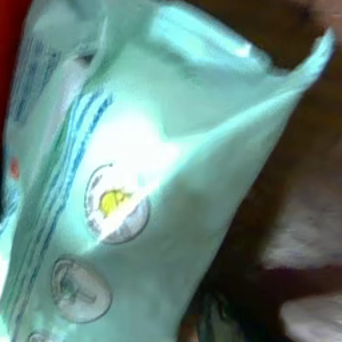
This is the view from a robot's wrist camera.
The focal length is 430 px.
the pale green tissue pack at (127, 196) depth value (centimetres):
7.6
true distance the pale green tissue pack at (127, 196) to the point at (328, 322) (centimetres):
4.4
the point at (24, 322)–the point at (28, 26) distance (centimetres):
6.7
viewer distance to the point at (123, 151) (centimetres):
7.6
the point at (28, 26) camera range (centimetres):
9.7
